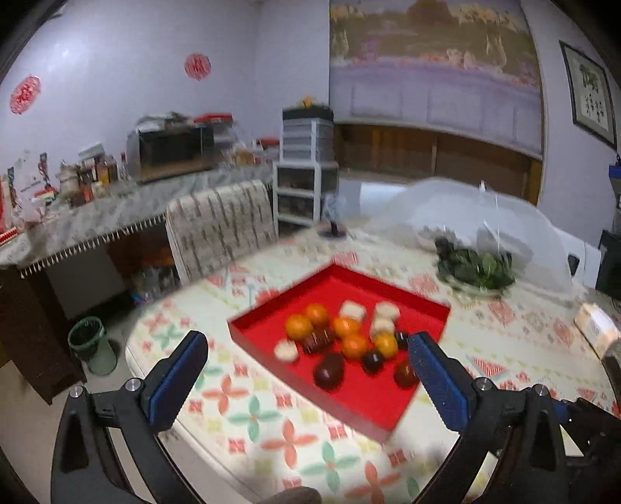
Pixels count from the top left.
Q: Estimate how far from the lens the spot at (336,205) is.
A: Approx. 24.9 in.
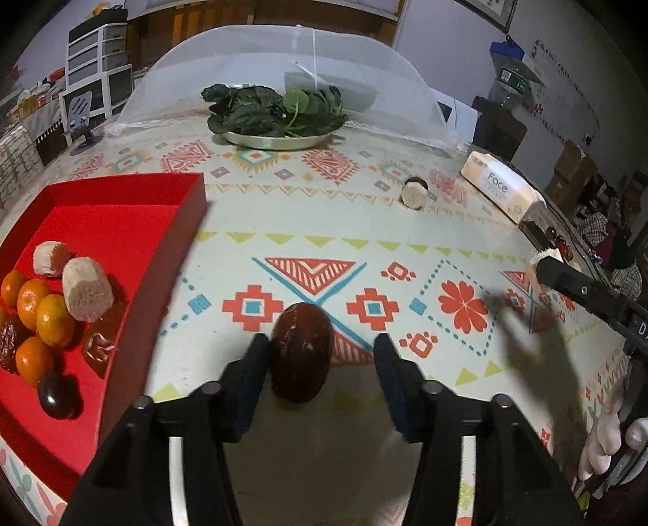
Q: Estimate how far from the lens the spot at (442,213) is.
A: Approx. 10.4 in.
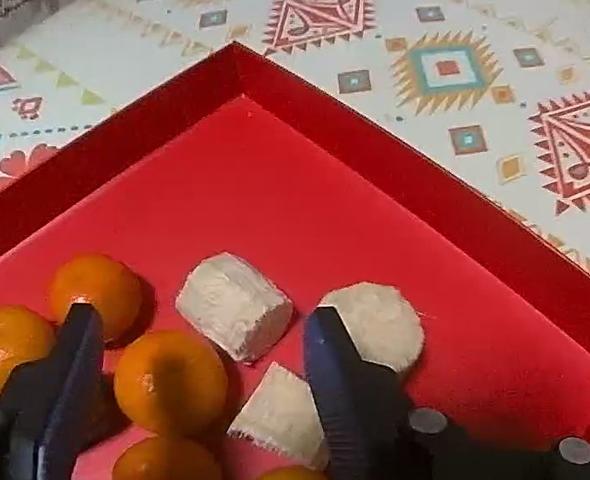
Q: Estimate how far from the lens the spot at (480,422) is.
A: Approx. 6.7 in.
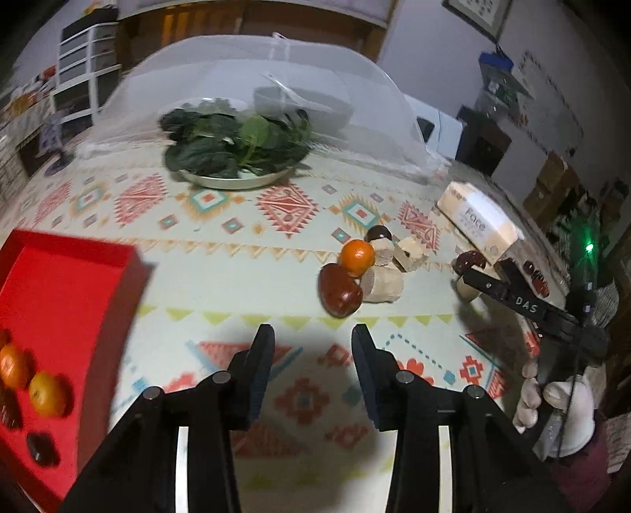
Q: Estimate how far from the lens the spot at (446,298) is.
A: Approx. 9.3 in.
